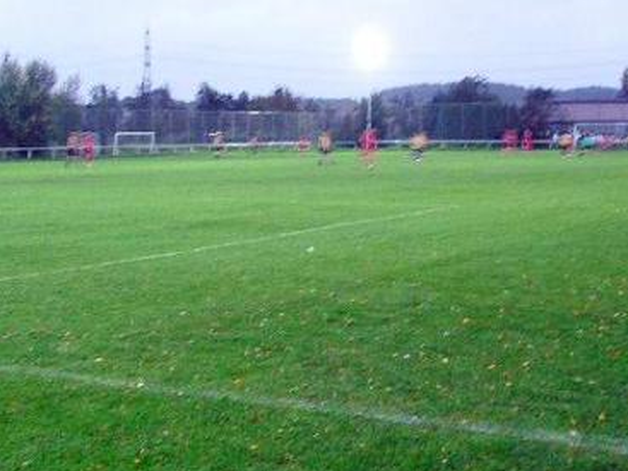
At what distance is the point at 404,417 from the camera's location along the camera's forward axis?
24.9 feet

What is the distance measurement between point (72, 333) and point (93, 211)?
14.2m

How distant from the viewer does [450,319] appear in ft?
34.5

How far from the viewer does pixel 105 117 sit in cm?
7727

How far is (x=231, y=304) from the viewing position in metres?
11.5

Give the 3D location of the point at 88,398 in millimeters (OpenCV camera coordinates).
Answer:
(-1632, 1174, 8057)

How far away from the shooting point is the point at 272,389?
8.24 metres

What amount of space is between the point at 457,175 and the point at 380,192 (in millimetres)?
9776

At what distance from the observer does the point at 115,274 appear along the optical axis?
542 inches

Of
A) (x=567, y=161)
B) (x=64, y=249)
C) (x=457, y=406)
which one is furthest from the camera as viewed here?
(x=567, y=161)

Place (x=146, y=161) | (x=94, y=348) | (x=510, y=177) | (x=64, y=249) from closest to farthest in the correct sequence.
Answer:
(x=94, y=348)
(x=64, y=249)
(x=510, y=177)
(x=146, y=161)

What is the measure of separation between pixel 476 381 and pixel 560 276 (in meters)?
4.83

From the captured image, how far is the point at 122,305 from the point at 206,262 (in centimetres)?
334

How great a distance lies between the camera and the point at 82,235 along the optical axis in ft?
61.8

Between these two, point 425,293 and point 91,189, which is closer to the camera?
point 425,293

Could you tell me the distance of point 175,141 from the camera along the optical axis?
79097 millimetres

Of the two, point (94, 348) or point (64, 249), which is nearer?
point (94, 348)

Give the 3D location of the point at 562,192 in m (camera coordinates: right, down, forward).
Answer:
(6.29, -1.08, 28.07)

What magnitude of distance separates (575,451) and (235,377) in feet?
9.26

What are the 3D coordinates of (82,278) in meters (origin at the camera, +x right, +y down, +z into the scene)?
(-2.81, 0.52, 13.53)

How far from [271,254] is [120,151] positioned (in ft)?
193

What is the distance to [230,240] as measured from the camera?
58.3 feet
